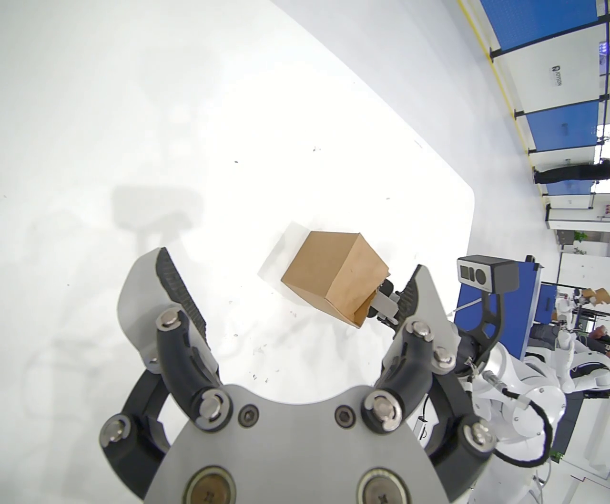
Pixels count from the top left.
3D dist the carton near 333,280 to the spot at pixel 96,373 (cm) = 22
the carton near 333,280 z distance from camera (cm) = 24
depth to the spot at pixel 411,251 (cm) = 47
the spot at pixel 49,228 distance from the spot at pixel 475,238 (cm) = 325
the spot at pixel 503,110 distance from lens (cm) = 277
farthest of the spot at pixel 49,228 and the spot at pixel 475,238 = spot at pixel 475,238
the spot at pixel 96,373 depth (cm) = 17
